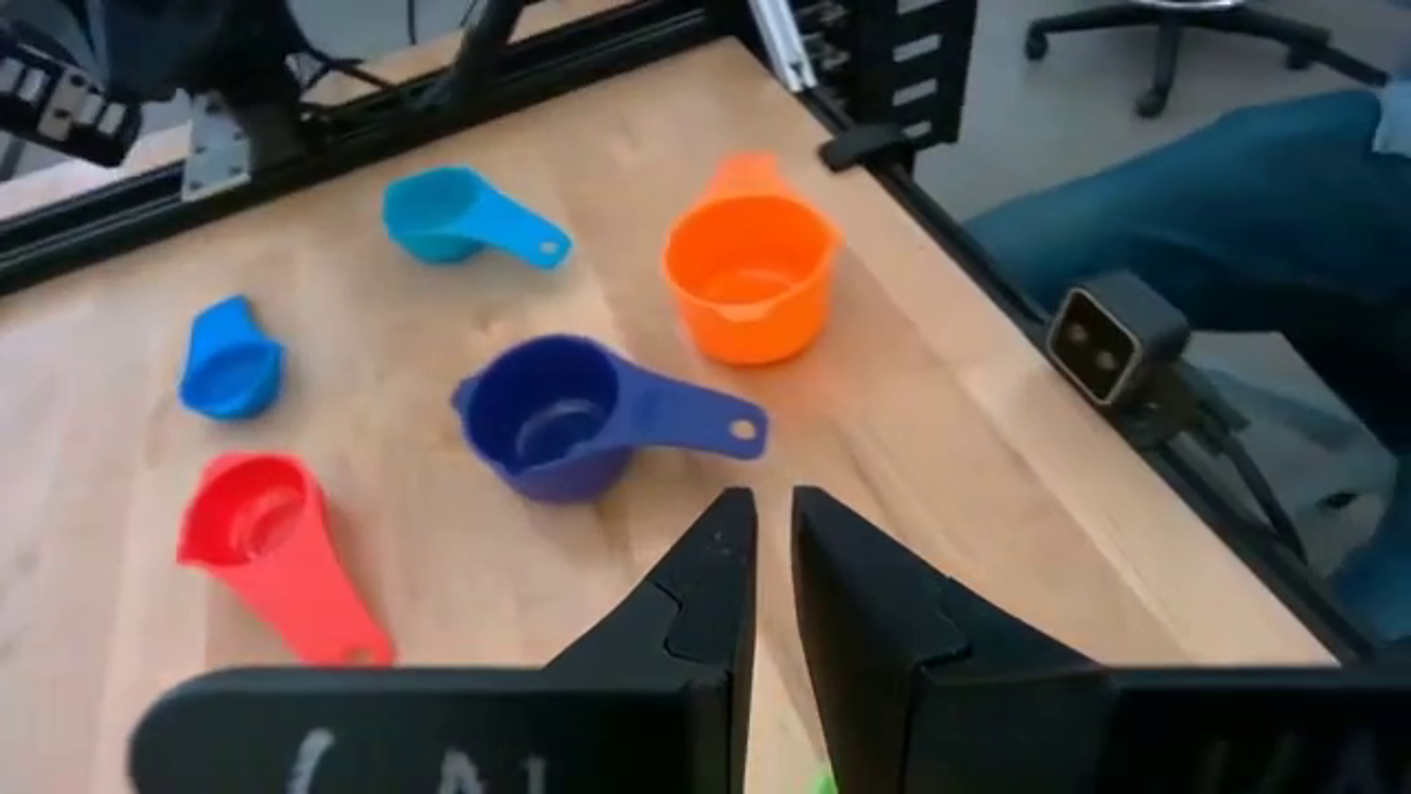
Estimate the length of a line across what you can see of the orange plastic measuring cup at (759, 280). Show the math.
Actual size ≈ 9.5 cm
Edges: (696, 205), (810, 340)
Size in the image = sqrt((810 - 696)^2 + (340 - 205)^2) = 177 px
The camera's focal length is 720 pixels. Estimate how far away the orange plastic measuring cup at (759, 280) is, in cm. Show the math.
Distance = focal length * actual size / size in the image = 720 * 9.5 / 177 = 38.6 cm
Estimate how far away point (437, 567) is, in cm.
33.7
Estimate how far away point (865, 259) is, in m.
0.417
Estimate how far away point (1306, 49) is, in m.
1.534
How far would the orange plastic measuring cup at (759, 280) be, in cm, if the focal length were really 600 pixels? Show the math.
Distance = focal length * actual size / size in the image = 600 * 9.5 / 177 = 32.2 cm
